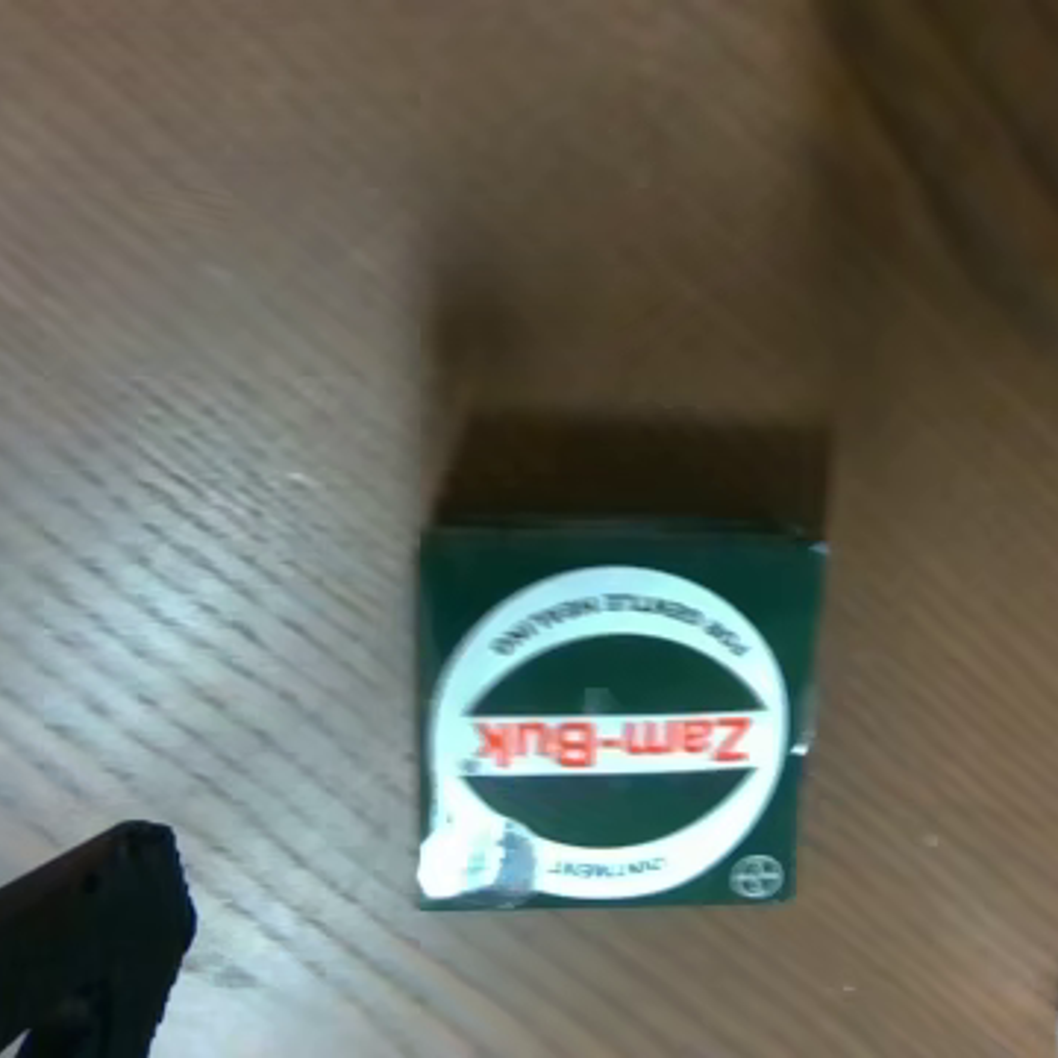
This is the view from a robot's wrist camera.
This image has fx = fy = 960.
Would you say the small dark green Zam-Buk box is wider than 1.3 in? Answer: Yes.
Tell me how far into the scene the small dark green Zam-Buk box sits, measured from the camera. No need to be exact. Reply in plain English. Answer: Somewhere near 6 in.
